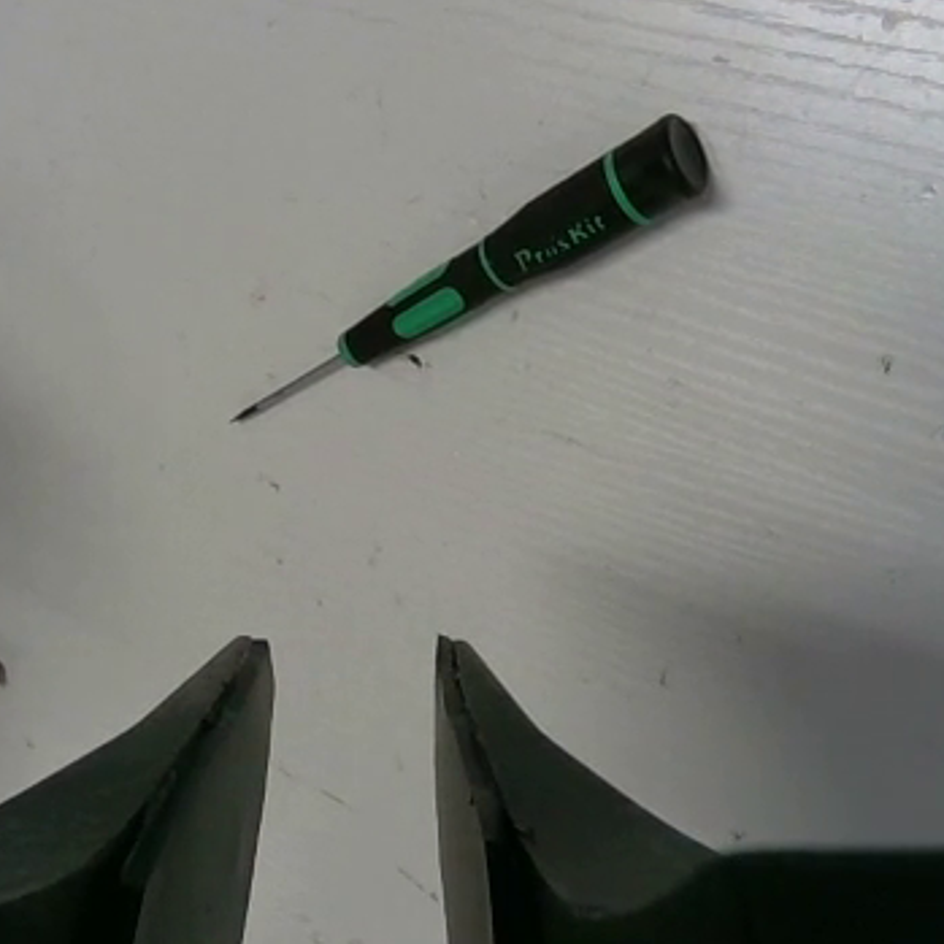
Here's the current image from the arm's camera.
(1) right or left: gripper position relative to the screwdriver @ column 655, row 169 in the photo?
Solution: left
(2) Does a forward move of 20 cm take the gripper's fingertips past the screwdriver @ column 655, row 169?
Solution: Yes.
